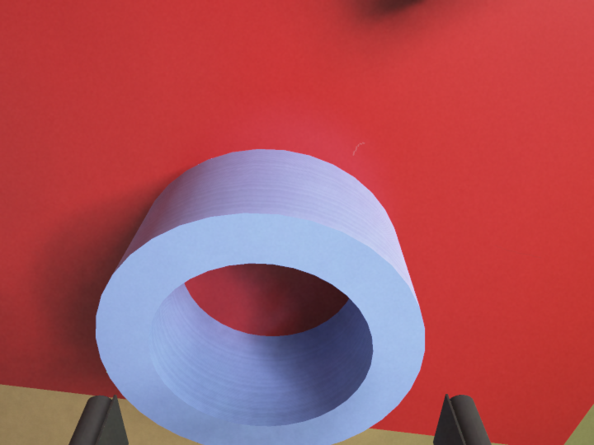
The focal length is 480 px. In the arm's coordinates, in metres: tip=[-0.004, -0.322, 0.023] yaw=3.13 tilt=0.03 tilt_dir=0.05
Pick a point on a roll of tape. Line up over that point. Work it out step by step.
Roll of tape: at (251, 372)
Spot straight below the gripper: (289, 246)
Error right in the picture ~ -0.014 m
Error up in the picture ~ -0.049 m
Picture right, in the arm's axes = (cos(yaw), sin(yaw)) = (cos(3.13), sin(3.13)) = (-1.000, 0.012)
Picture up, in the arm's axes = (-sin(yaw), cos(yaw)) = (-0.012, -1.000)
Move = error right * picture right + error up * picture up = -0.014 * (-1.000, 0.012) + (-0.049) * (-0.012, -1.000) = (0.015, 0.049) m
Goal = tip + move = (-0.004, -0.322) + (0.015, 0.049) = (0.011, -0.273) m
Length of the move = sqrt(0.015**2 + 0.049**2) = 0.051 m
Lined up already (within 0.02 m)? 0.051 >= 0.02, so no
